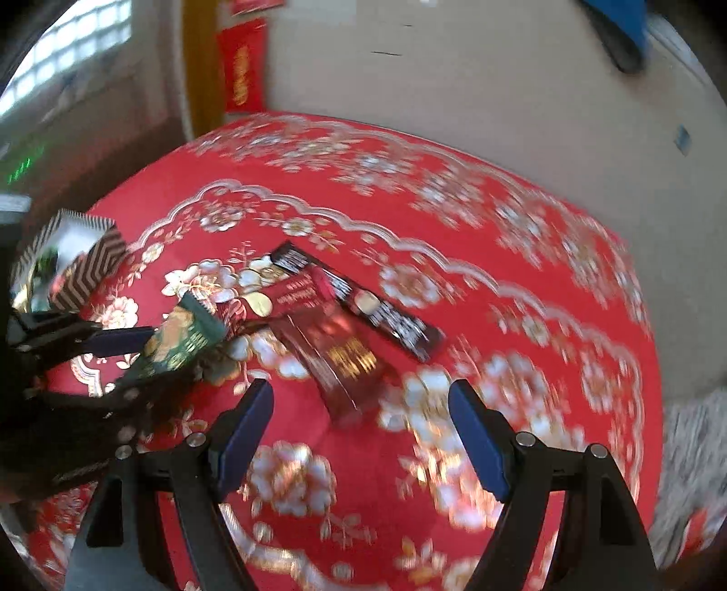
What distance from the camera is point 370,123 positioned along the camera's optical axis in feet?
1.525

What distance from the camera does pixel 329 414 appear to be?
157 mm

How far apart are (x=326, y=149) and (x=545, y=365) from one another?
1.283 ft

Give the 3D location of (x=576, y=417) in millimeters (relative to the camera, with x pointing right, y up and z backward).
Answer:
(169, -87, -158)

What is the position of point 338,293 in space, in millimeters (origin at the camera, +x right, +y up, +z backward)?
(-16, 9, -198)

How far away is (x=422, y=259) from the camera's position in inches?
9.50

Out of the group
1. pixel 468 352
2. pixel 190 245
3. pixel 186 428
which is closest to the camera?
pixel 186 428

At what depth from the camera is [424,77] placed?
0.354 m

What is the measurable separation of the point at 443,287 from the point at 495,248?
94 mm

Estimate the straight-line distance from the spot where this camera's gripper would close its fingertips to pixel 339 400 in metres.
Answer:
0.023

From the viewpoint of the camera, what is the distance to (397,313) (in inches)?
7.57

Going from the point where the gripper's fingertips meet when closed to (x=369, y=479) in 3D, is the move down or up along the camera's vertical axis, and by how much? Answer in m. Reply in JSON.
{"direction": "down", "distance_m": 0.061}

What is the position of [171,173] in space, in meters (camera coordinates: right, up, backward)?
(-0.291, 0.204, -0.322)

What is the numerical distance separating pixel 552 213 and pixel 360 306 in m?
0.354

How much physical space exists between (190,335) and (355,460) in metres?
0.126

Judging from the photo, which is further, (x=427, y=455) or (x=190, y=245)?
(x=190, y=245)

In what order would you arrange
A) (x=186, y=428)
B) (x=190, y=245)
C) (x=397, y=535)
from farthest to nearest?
(x=190, y=245) → (x=186, y=428) → (x=397, y=535)

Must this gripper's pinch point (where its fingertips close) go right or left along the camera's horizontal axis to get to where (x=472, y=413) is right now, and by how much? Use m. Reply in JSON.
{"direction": "right", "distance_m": 0.038}

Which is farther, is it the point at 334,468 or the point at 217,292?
the point at 217,292

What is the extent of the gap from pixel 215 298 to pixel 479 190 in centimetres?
34.6

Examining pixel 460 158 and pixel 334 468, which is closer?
pixel 334 468

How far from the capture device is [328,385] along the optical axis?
0.145 meters

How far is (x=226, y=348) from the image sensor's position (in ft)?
0.573

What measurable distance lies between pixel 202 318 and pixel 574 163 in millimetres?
561

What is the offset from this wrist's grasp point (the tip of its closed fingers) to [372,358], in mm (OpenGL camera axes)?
(5, 8, -24)

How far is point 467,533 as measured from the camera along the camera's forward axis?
0.115 meters

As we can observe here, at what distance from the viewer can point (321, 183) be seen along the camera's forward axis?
30.5cm
